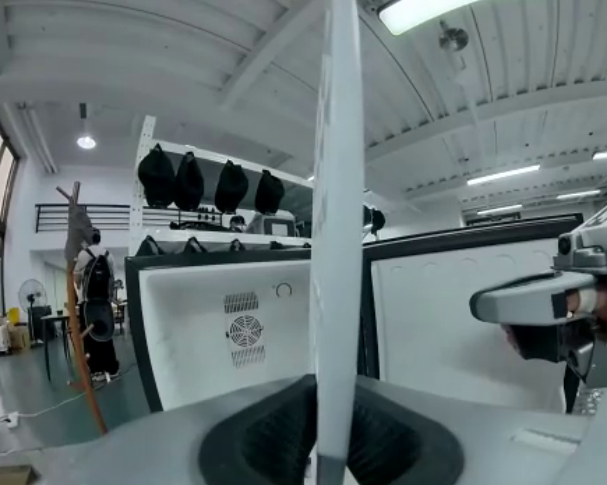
shelf pixel = (336, 201)
